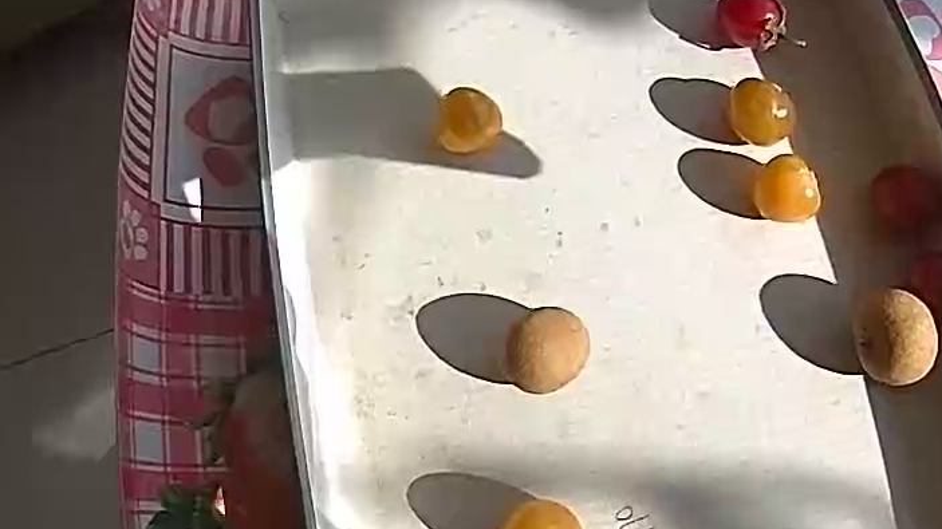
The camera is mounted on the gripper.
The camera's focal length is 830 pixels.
Input: Is the kiwi at pixel <546, 348> more than 1 centimetre wide, edge to edge?
Output: Yes.
